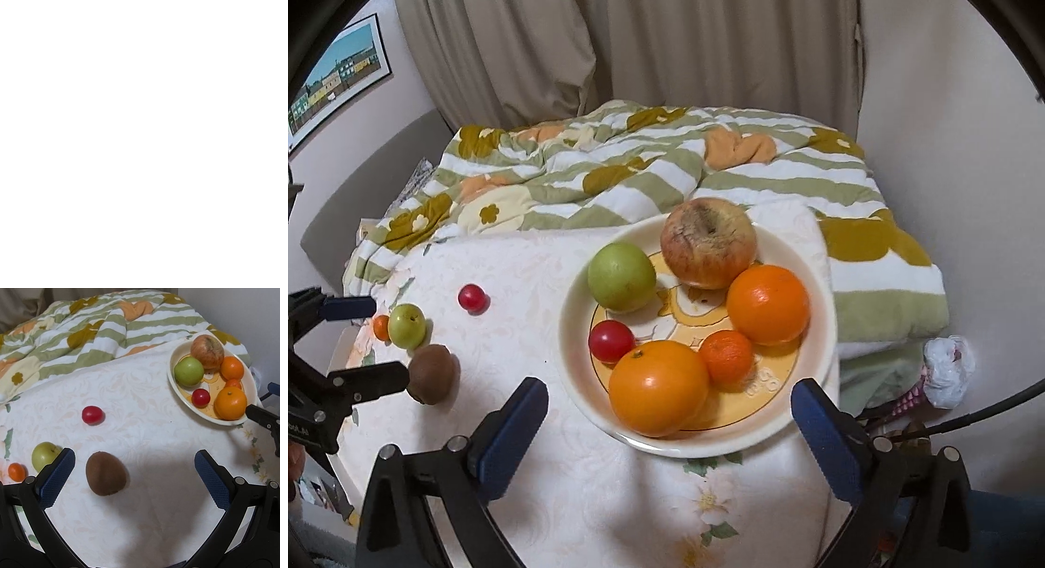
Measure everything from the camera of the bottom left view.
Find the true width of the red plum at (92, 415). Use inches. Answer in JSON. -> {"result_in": 1.5}
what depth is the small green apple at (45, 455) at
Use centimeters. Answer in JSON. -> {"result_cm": 16.4}
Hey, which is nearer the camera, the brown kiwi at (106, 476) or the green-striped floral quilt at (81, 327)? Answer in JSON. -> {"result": "brown kiwi"}
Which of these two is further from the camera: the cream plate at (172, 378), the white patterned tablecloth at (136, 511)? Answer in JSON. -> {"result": "cream plate"}
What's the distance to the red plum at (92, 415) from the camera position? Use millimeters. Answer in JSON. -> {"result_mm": 217}
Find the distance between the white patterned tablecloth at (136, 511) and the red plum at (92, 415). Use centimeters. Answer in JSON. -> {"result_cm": 16.3}
